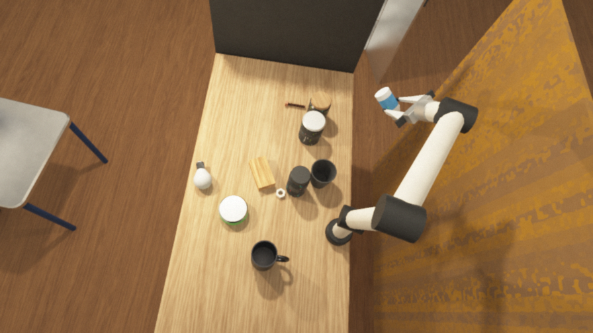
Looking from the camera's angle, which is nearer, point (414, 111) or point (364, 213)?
point (364, 213)

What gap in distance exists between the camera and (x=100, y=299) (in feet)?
5.35

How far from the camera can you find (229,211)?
39.58 inches

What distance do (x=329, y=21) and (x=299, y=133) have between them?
377mm

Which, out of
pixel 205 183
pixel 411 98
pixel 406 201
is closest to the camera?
pixel 406 201

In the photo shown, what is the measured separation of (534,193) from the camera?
81.3 centimetres

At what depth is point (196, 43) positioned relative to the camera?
2.27 m

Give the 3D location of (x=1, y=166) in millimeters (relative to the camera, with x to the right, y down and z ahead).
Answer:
(-1160, -1, 1361)

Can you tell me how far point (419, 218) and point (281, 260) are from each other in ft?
1.78

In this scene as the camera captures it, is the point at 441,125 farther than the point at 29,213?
No

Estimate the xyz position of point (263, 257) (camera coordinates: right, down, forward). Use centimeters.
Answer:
(-9.6, 26.2, 99.8)

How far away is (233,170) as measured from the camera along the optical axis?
1.09 metres

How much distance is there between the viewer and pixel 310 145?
1.15 m

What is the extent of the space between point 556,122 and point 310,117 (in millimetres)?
619

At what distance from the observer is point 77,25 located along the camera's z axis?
221.3 centimetres

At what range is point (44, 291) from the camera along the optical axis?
5.299 feet

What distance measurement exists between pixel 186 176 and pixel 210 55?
2.772ft
